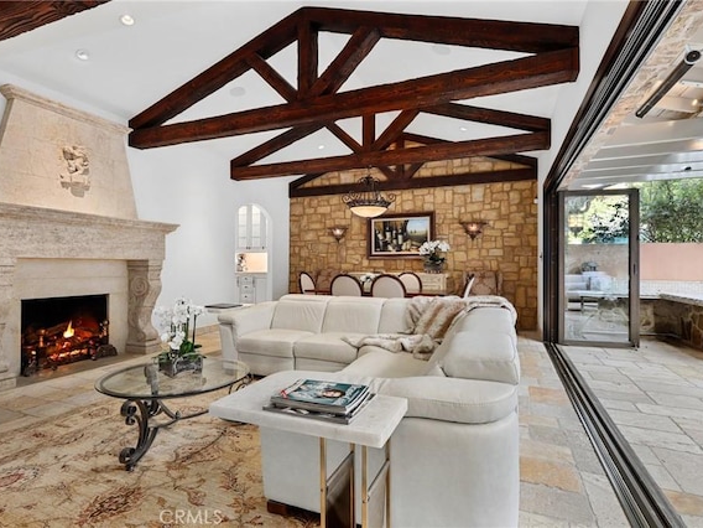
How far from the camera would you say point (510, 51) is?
3.29m

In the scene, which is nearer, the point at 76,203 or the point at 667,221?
the point at 76,203

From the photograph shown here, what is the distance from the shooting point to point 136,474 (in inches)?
83.9

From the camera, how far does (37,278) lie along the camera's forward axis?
4.12 metres

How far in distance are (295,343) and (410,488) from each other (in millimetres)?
2201

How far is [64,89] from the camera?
423 cm

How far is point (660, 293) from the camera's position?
570 cm

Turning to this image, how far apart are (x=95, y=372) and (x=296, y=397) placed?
382 cm

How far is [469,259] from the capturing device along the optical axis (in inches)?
281

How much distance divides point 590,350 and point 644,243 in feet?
8.20

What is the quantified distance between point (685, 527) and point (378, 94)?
3.70m

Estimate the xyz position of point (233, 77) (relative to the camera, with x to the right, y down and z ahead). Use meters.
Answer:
(-1.37, -2.17, 4.44)

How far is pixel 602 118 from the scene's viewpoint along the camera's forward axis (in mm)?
2492

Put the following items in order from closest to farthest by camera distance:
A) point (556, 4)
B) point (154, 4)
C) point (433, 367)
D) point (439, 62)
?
1. point (433, 367)
2. point (556, 4)
3. point (154, 4)
4. point (439, 62)

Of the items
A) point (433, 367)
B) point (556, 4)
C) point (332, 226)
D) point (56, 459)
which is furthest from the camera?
point (332, 226)

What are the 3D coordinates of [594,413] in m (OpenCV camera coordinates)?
(1.89, 1.16, 2.89)

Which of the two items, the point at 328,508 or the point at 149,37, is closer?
the point at 328,508

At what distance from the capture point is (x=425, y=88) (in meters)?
3.55

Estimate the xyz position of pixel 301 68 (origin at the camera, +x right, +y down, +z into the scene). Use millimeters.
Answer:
(-515, -2019, 3929)

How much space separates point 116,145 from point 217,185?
6.13ft

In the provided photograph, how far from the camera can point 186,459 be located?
7.47 feet

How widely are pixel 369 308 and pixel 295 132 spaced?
3.86 metres

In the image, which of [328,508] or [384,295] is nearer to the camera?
[328,508]
